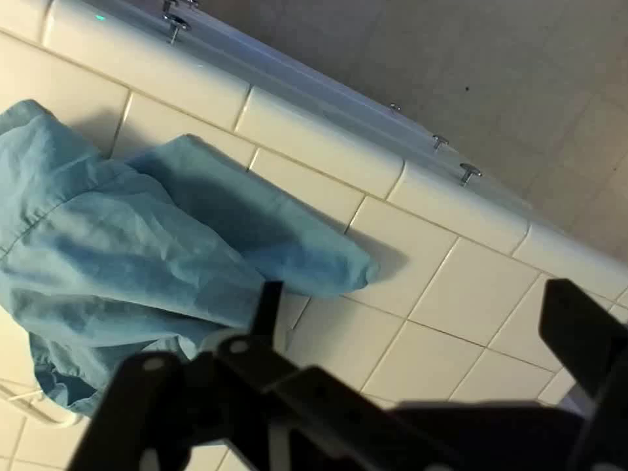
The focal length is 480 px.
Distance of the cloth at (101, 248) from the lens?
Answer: ~37.2 cm
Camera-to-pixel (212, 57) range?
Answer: ~41.6 cm
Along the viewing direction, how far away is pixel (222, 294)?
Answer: ~40.2 cm
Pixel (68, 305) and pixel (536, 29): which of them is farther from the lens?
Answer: pixel (536, 29)
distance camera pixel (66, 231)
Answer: ~36.4 cm
